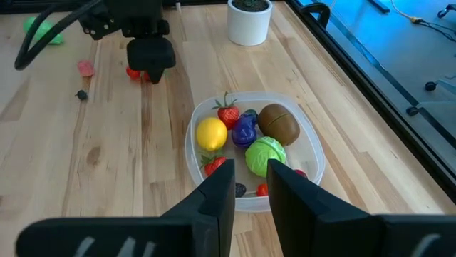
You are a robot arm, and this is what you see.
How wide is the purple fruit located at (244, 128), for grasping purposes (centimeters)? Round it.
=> The purple fruit located at (244, 128): about 3 cm.
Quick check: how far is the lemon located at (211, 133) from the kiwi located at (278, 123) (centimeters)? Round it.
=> About 9 cm, straight-line.
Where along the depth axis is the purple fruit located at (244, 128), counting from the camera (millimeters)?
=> It's about 318 mm away.
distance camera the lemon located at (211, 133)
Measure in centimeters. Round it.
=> It's roughly 31 cm from the lens.
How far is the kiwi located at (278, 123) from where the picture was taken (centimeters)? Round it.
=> I'd estimate 32 cm.
